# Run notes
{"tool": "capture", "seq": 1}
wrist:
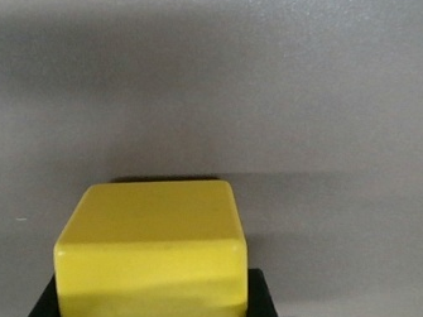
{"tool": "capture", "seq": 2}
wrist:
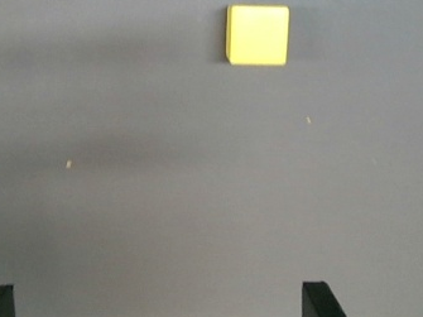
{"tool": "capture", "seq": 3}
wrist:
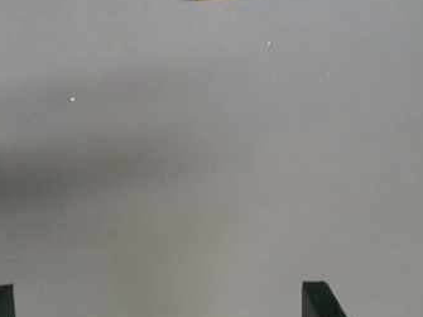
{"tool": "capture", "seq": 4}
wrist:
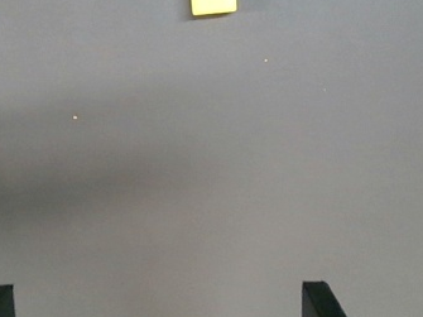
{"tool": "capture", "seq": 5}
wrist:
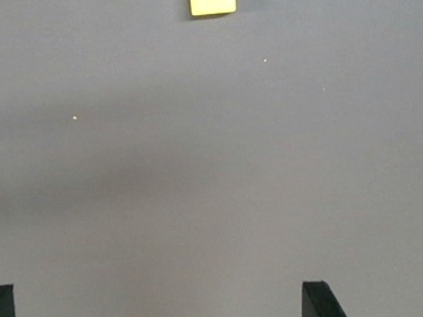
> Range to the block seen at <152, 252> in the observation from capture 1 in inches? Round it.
5
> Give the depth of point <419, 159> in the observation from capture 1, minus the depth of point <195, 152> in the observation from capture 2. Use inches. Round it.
-13
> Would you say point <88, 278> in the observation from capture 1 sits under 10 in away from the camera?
yep
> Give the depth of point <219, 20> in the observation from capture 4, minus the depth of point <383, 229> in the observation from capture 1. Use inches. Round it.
16
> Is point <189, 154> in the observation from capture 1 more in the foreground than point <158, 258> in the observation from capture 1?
nope
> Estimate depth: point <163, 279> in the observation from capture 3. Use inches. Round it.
26
